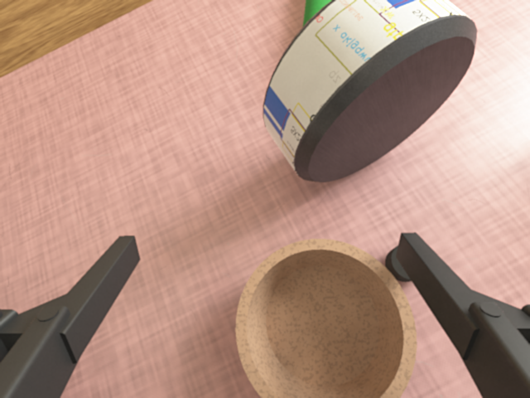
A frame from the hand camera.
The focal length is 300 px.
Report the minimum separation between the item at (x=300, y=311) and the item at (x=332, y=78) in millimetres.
27 mm
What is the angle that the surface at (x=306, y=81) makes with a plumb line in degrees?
51 deg
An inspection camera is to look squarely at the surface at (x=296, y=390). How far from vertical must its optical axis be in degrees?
79 deg
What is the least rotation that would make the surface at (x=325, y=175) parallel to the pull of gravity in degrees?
0 deg
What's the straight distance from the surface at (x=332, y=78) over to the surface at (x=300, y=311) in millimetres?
105 mm
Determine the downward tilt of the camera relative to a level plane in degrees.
69 deg
